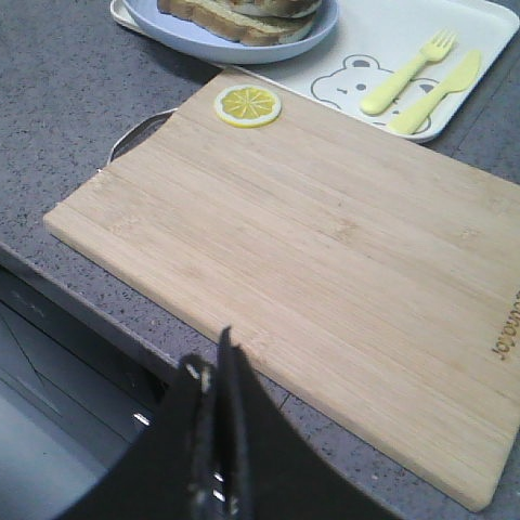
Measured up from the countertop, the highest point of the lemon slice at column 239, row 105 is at 0.8 inches.
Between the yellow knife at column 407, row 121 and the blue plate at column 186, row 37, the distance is 8.2 inches.
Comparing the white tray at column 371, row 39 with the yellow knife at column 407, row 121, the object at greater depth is the white tray.
